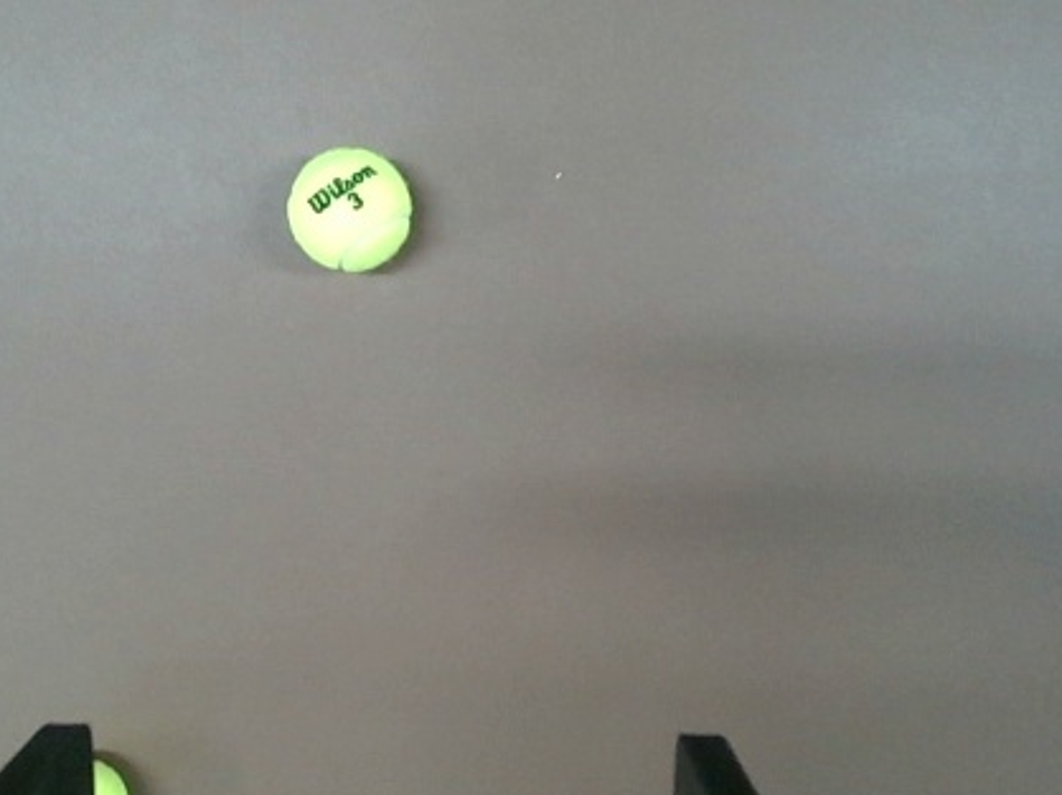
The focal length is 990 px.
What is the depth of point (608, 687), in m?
0.644
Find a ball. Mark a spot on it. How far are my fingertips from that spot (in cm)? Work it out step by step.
Where the fingertips would meet: at (385, 789), depth ≈ 16.4 cm
Ball: at (349, 214), depth ≈ 53.0 cm
Ahead = object depth - fingertip depth = 53.0 - 16.4 = 36.6 cm
Right of the fingertips ≈ -4.2 cm
Down from the fingertips ≈ -17.1 cm
Distance = sqrt(ahead^2 + right^2 + down^2) = sqrt(36.6^2 + (-4.2)^2 + (-17.1)^2) = 40.6 cm
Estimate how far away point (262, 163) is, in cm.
58.7
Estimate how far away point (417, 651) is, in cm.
64.1
